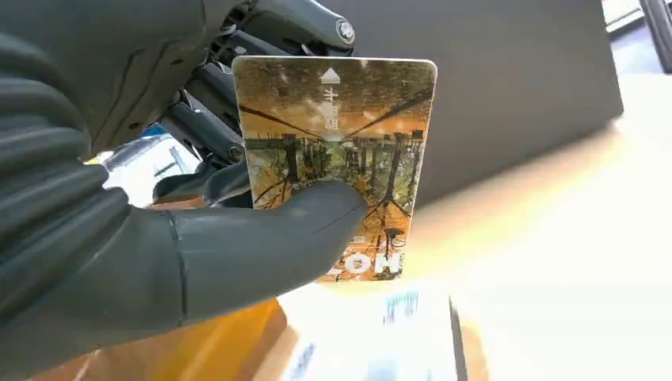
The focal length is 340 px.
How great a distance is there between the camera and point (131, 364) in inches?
7.28

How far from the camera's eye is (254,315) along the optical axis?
26.4 cm

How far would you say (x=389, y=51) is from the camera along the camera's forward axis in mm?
306

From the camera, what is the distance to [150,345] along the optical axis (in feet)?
0.641

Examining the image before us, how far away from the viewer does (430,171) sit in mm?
346

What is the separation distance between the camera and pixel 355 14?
0.966 ft

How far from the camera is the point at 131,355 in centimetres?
18.5
